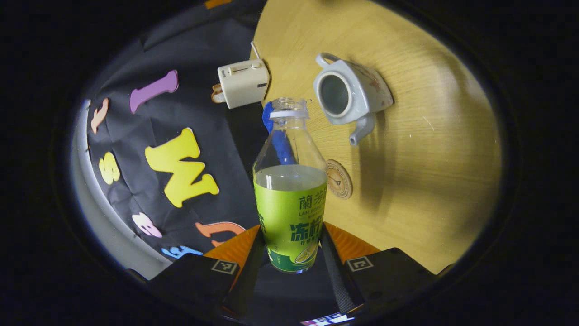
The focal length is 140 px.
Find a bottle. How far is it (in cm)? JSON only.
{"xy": [290, 179], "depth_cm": 9.3}
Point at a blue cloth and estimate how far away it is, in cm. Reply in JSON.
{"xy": [280, 141], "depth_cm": 10.0}
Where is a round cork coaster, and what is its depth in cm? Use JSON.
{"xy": [338, 177], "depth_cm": 29.1}
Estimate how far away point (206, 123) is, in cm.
48.7
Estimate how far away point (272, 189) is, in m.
0.096
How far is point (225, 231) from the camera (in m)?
0.608
